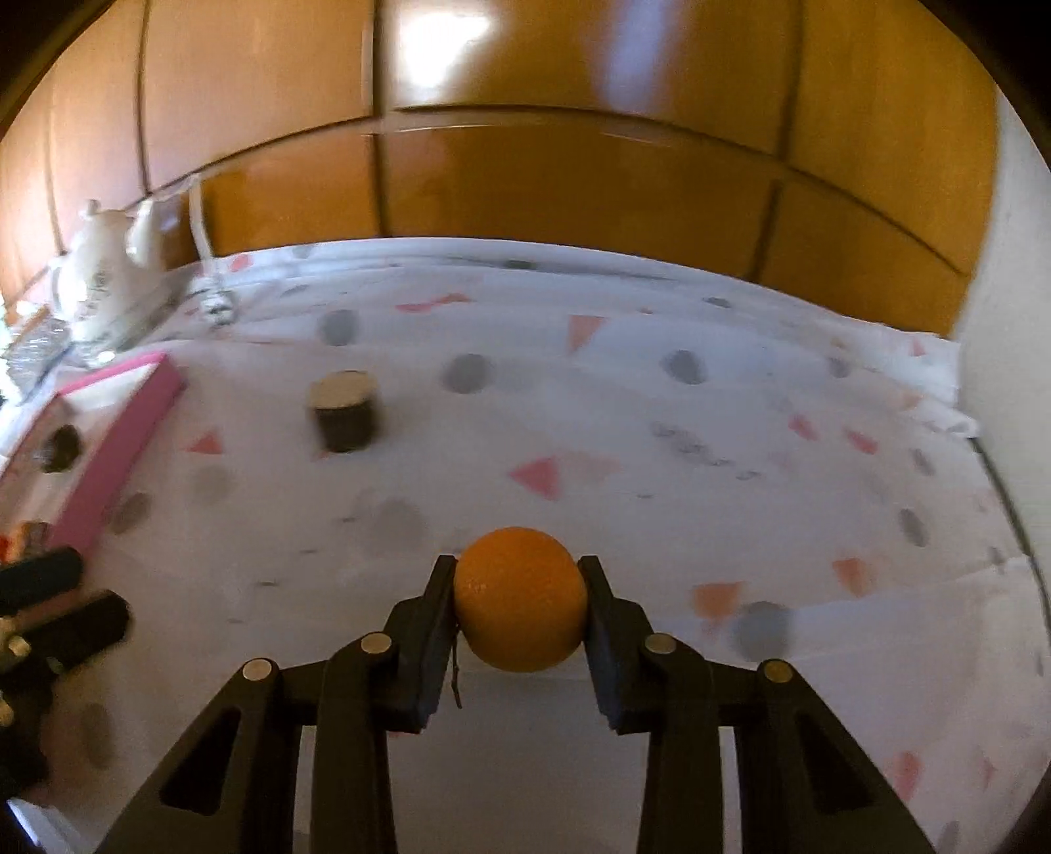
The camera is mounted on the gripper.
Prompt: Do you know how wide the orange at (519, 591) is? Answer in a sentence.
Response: For the orange at (519, 591), the width is 1.3 inches.

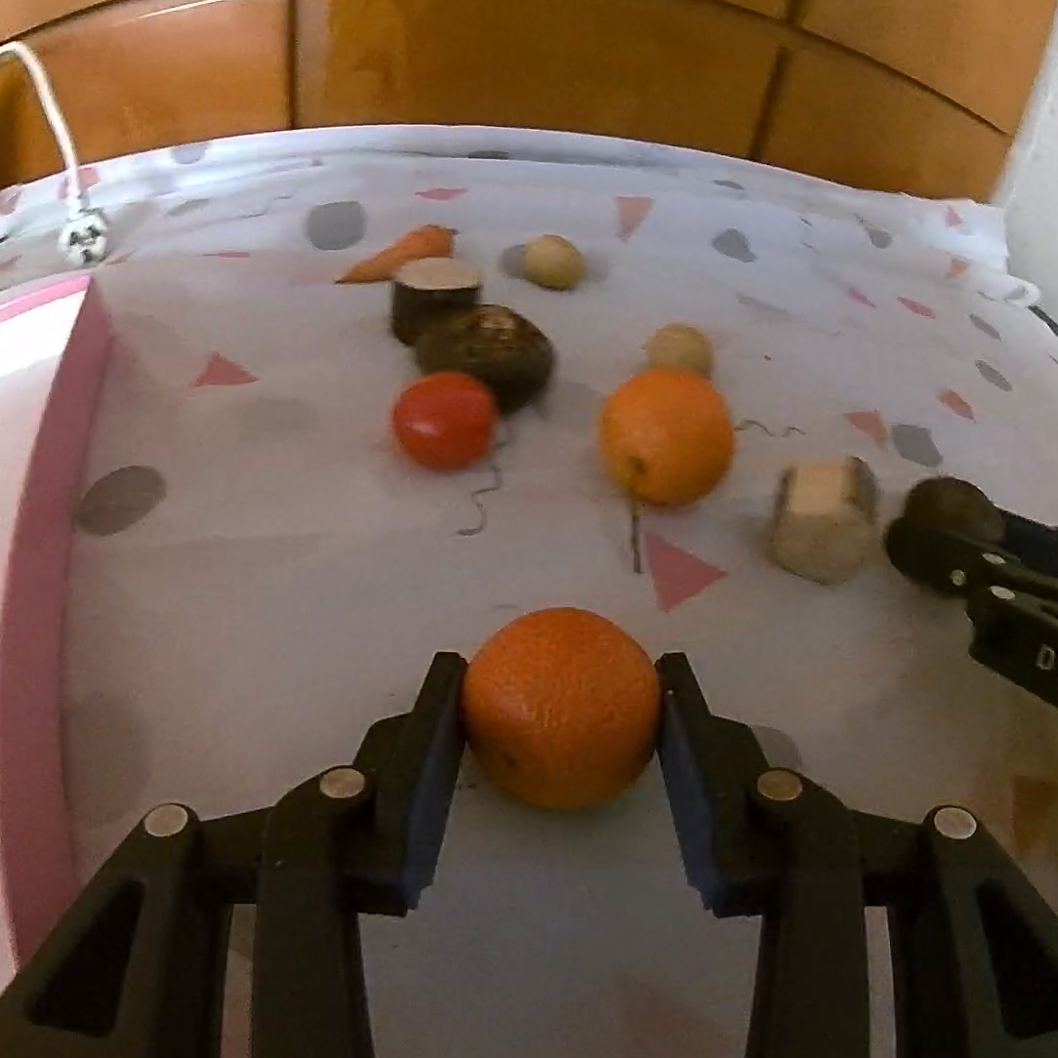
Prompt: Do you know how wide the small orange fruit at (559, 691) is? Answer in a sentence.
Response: For the small orange fruit at (559, 691), the width is 1.3 inches.

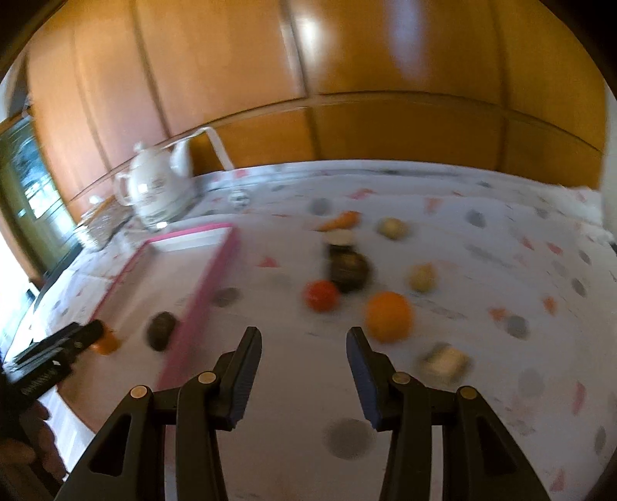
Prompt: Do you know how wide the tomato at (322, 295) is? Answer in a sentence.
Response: For the tomato at (322, 295), the width is 1.3 inches.

